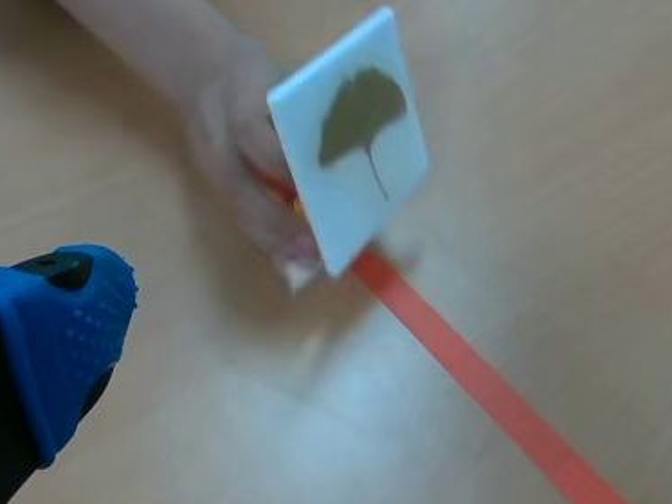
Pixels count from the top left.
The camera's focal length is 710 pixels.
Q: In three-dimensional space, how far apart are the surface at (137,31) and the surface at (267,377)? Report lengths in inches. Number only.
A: 8.8
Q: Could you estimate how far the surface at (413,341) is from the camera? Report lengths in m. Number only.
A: 0.370
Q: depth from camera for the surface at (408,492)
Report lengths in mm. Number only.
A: 318
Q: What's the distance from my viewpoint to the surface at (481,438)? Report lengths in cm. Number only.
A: 33.5
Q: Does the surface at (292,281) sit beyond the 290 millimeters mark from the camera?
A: yep
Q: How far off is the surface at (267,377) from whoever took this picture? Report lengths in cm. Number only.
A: 35.5
